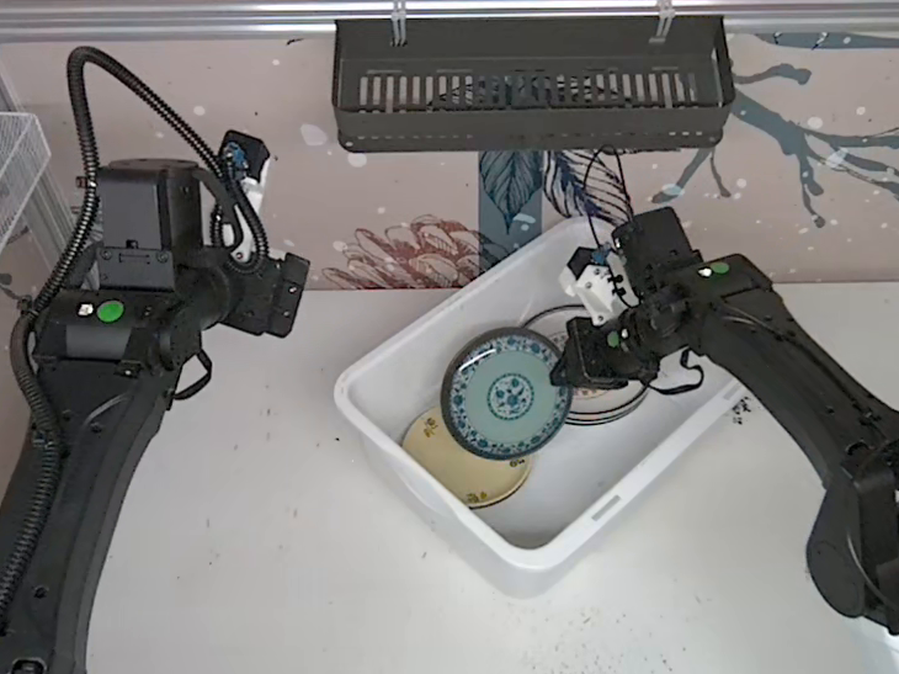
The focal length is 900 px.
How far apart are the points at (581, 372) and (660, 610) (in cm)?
28.2
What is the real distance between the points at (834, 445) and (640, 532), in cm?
40.6
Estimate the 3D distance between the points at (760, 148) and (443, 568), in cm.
63.9
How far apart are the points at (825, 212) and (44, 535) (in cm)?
104.2
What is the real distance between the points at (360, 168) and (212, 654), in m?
0.599
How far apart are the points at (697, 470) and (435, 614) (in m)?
0.354
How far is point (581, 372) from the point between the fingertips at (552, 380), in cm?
11.4
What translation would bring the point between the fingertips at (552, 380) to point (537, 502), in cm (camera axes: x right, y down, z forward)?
-1.4, 13.8, 3.4
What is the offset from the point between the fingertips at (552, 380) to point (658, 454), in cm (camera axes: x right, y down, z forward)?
9.9, 7.3, -8.2
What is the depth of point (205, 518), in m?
1.018
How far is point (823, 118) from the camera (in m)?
1.081
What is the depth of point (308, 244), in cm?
122.6
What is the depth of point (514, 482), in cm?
101.3
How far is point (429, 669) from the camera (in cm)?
90.6
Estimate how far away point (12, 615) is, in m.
0.439
